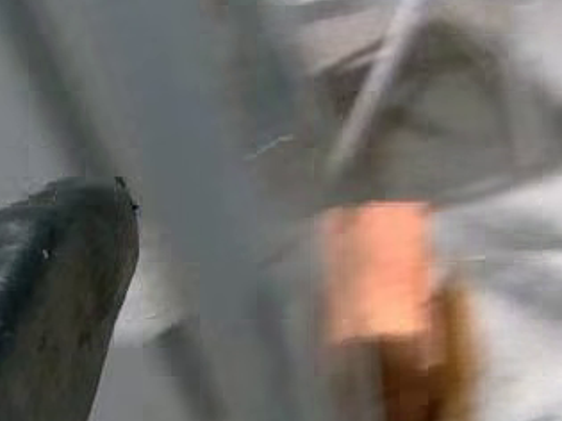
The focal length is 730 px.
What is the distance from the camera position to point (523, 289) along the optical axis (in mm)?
1000

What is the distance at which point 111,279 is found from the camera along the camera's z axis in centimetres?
9.6

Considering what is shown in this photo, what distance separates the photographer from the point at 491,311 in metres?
0.983

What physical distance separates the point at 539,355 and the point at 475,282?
140mm

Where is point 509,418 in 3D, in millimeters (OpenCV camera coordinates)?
(275, 249, 876)

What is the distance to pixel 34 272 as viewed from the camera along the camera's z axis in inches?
2.88

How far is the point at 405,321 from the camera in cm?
78.9

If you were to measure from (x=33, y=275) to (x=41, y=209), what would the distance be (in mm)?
11

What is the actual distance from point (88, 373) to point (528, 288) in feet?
3.228

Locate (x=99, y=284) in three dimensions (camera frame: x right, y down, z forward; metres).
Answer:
(-0.022, 0.009, 0.091)

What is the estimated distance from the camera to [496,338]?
3.125ft

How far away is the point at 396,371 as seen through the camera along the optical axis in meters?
0.809

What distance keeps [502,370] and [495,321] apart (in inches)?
2.89

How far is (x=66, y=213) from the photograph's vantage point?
0.274 ft

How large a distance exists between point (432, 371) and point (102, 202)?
761mm

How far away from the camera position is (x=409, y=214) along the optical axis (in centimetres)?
88.5

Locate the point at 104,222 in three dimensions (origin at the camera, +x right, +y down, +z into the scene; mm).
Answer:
(-22, 1, 92)
